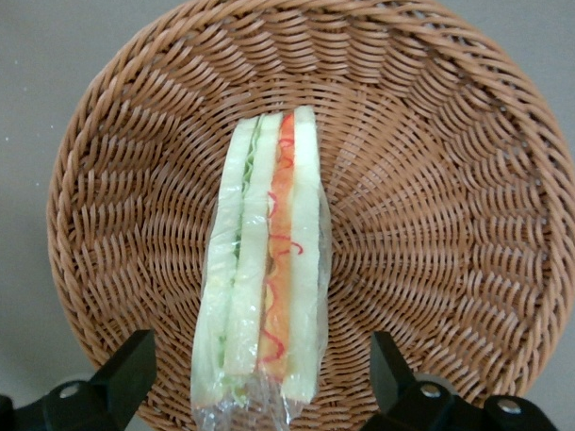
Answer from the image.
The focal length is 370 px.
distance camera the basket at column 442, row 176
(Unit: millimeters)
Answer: It's about 224 millimetres away.
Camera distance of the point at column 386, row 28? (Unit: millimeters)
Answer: About 177 millimetres.
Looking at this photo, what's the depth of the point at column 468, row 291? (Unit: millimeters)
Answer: 235 millimetres, roughly.
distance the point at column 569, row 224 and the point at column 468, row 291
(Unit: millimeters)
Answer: About 75 millimetres apart.
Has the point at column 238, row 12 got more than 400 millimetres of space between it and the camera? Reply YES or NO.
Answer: NO
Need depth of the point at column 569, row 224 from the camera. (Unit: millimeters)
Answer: Estimated at 179 millimetres.
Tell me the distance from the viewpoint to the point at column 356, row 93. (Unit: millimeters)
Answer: It's roughly 222 millimetres from the lens.
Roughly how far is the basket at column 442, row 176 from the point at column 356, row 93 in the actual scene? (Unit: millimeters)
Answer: It comes to 73 millimetres.
